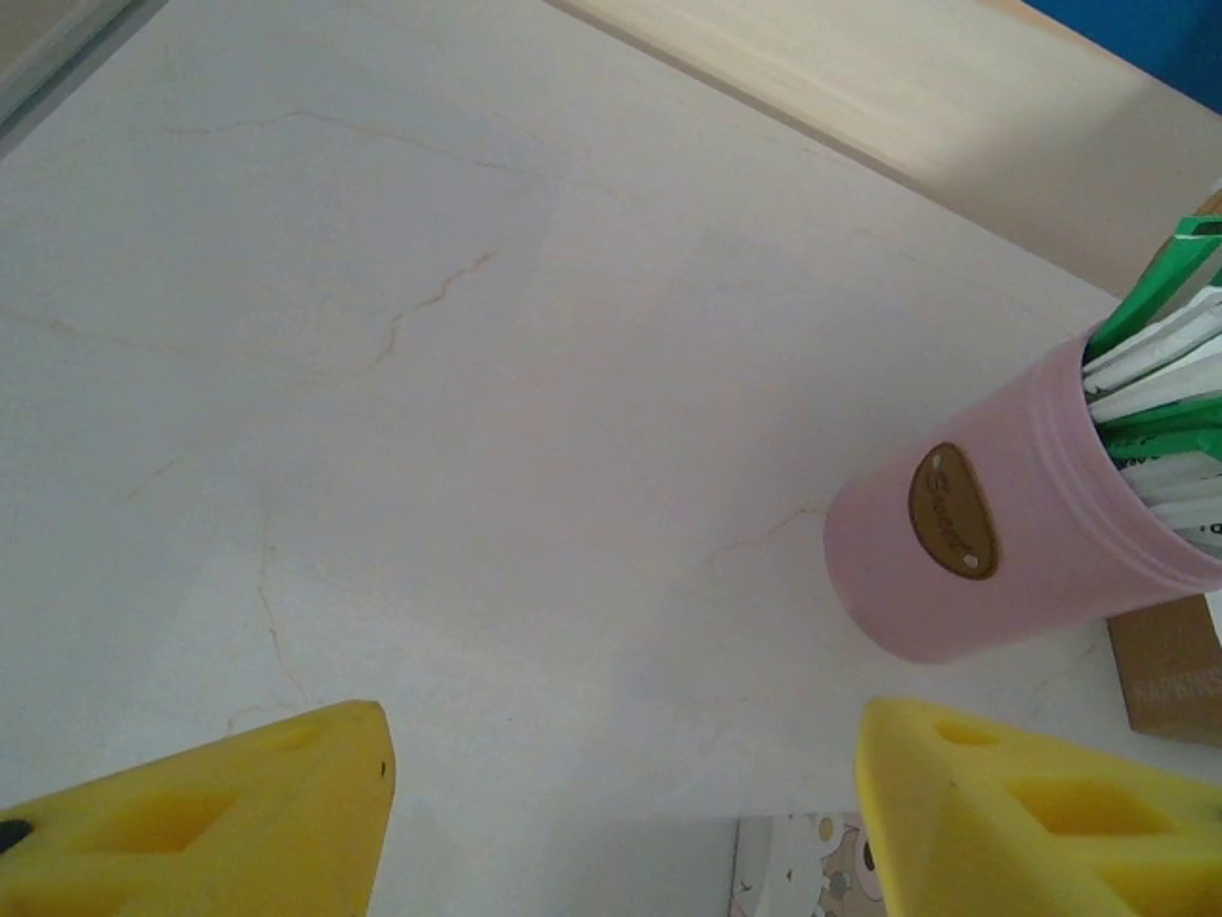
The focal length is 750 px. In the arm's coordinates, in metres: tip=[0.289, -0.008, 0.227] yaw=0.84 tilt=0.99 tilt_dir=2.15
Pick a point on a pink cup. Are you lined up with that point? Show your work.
Pink cup: at (1003, 533)
Where the gripper would land if it went straight down: (414, 819)
Offset right in the image ≈ 0.195 m
Offset up in the image ≈ 0.094 m
Image right, in the arm's axes = (cos(yaw), sin(yaw)) = (cos(0.84), sin(0.84)) = (0.667, 0.745)
Image up, in the arm's axes = (-sin(yaw), cos(yaw)) = (-0.745, 0.667)
Move = offset right × image right + offset up × image up = 0.195 × (0.667, 0.745) + 0.094 × (-0.745, 0.667) = (0.060, 0.208) m
Target = tip + move = (0.289, -0.008) + (0.060, 0.208) = (0.349, 0.200) m
Length of the move = √(0.060² + 0.208²) = 0.216 m
Lined up (within 0.02 m)? 0.216 ≥ 0.02, so no
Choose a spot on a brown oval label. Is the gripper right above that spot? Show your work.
Brown oval label: at (948, 511)
Where the gripper would land if it went straight down: (414, 819)
Offset right in the image ≈ 0.189 m
Offset up in the image ≈ 0.111 m
Image right, in the arm's axes = (cos(yaw), sin(yaw)) = (cos(0.84), sin(0.84)) = (0.667, 0.745)
Image up, in the arm's axes = (-sin(yaw), cos(yaw)) = (-0.745, 0.667)
Move = offset right × image right + offset up × image up = 0.189 × (0.667, 0.745) + 0.111 × (-0.745, 0.667) = (0.043, 0.215) m
Target = tip + move = (0.289, -0.008) + (0.043, 0.215) = (0.332, 0.207) m
Length of the move = √(0.043² + 0.215²) = 0.219 m
Lined up (within 0.02 m)? 0.219 ≥ 0.02, so no
